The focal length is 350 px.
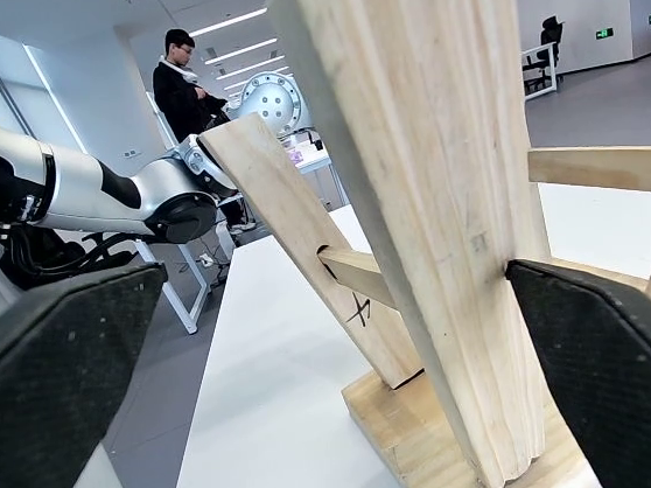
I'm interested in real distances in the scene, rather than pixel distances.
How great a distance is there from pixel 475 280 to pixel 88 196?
0.32 meters

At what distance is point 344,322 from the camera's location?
0.23 metres

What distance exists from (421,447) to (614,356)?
18.3 cm

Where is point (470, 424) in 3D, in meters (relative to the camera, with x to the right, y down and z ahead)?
(0.050, 0.062, 0.121)

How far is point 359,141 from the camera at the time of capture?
74mm

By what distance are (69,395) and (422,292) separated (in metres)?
0.08

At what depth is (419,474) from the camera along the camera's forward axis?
0.20 m

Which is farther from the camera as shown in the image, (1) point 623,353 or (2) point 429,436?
(2) point 429,436

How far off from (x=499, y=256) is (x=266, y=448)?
273mm

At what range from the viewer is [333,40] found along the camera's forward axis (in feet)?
0.22

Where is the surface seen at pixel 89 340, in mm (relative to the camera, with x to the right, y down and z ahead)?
(-45, 19, 68)

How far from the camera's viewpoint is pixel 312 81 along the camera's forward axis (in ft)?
0.23

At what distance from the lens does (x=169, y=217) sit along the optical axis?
35.5cm

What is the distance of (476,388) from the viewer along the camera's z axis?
0.11 m

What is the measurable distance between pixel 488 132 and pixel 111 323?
95 millimetres

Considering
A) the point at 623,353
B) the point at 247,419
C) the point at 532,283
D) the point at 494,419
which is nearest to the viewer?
the point at 623,353

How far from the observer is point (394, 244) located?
0.280ft

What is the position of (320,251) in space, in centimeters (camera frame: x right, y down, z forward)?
(-0.3, 0.5, 21.7)

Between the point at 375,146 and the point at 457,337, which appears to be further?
the point at 457,337

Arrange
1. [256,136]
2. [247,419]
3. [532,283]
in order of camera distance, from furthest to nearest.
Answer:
[247,419], [256,136], [532,283]

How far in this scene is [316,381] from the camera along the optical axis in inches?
13.55

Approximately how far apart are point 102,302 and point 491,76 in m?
0.10

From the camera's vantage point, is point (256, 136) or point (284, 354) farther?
point (284, 354)
